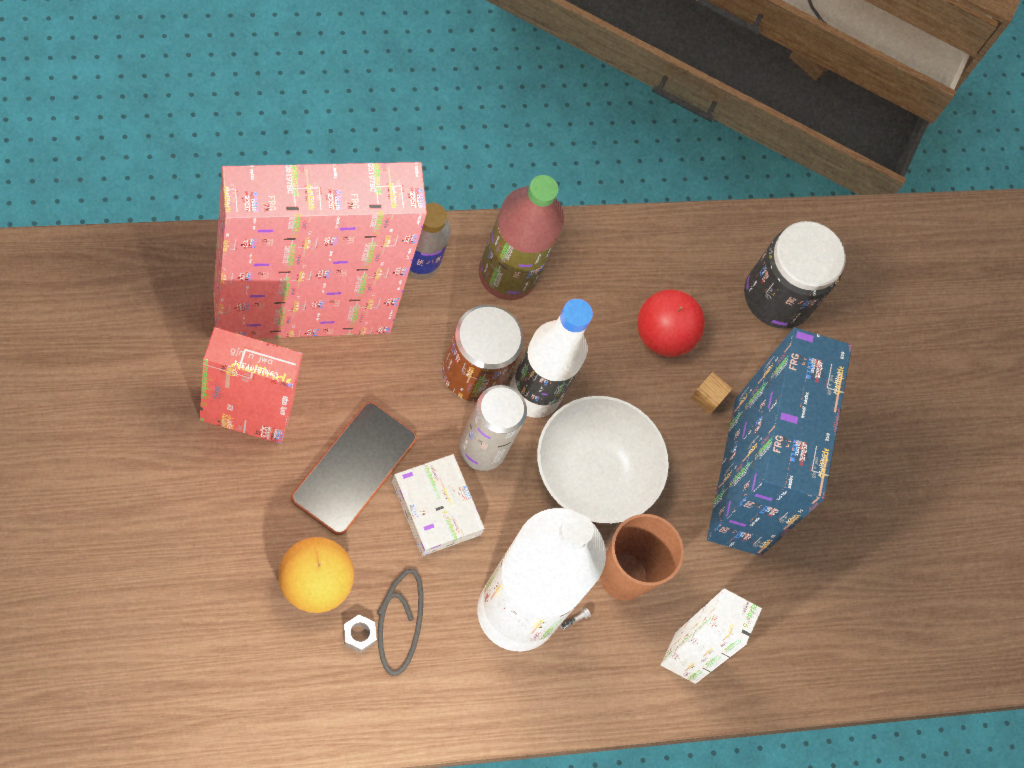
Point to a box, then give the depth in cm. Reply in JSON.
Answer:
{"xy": [248, 385], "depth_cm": 188.9}

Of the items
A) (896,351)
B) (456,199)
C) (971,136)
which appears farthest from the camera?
(971,136)

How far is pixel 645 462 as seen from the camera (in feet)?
6.798

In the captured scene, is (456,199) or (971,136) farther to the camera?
(971,136)

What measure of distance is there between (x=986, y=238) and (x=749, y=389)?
413 millimetres

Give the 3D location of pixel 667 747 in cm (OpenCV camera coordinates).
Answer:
(24.3, 56.8, 293.0)

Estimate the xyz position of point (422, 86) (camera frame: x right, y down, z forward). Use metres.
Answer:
(-0.156, -0.519, 3.270)

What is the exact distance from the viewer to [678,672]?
200.5cm

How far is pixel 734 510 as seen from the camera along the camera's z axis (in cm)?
197.2

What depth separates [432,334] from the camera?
6.896 ft

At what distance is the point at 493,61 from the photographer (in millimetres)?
3313

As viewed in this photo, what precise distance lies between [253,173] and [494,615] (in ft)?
1.685

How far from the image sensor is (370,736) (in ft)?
6.335

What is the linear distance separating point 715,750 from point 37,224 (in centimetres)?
138.0

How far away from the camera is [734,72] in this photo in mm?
3133

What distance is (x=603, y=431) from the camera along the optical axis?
2.086 metres

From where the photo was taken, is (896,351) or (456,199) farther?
(456,199)

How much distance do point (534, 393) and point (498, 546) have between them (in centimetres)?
17.0

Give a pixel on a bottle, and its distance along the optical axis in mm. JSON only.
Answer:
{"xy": [553, 359], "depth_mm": 1947}
